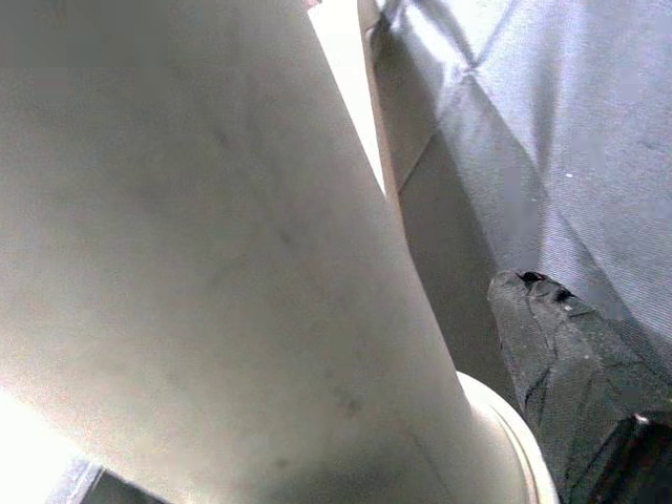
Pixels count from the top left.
Estimate the distance between the camera and point (650, 487). I need it in m. Tell me briefly.
=> Close to 0.057 m.
How far away from the viewer does point (595, 347) sit in m? Tell me briefly.
=> It's roughly 0.067 m from the lens.
Point (320, 333) is how far from the camera in m? Tell me briefly.
=> Looks like 0.063 m.
Need to know the nearer one: point (288, 275) or point (533, 333). Tell me briefly.
=> Point (288, 275) is closer to the camera.
Length of the straight line joining point (603, 423) and point (650, 487) in m? Tell me briefly.
=> Best guess: 0.009 m.
